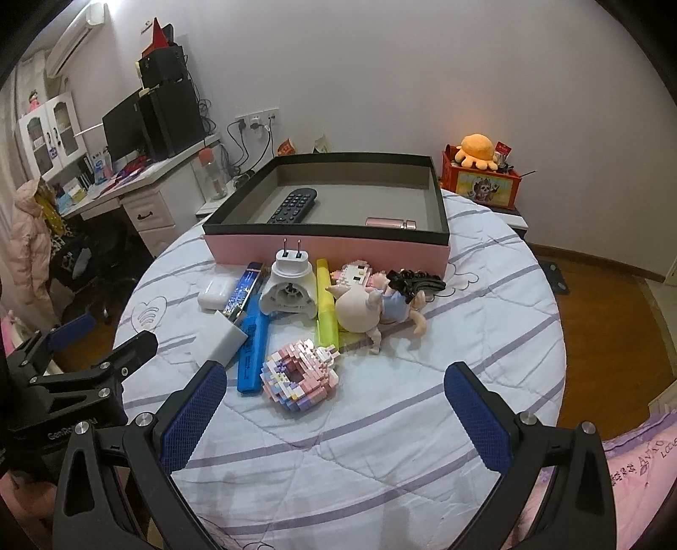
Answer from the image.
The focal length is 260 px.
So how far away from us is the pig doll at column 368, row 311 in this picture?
20.1 cm
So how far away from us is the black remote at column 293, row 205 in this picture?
35.5 cm
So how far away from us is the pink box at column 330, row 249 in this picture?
26.3 cm
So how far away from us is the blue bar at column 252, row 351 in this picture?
21.1 cm
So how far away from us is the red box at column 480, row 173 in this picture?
83.6 cm
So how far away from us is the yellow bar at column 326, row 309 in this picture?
22.3 cm
